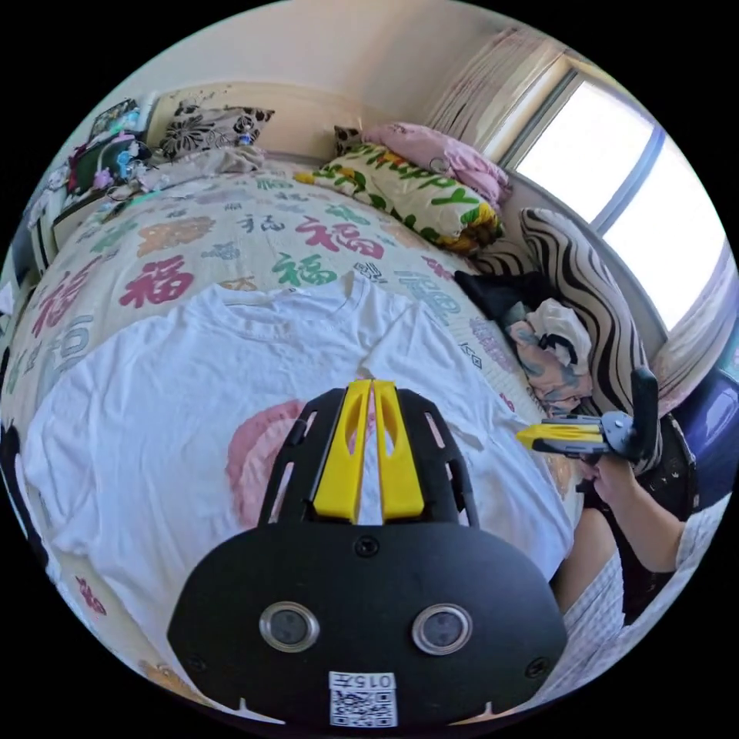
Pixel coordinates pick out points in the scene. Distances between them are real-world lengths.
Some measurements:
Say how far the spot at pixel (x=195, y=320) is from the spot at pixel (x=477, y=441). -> 427 mm
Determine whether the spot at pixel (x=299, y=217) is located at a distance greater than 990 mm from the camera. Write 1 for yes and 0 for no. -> 0
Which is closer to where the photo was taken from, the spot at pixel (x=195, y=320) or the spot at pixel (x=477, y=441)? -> The spot at pixel (x=195, y=320)
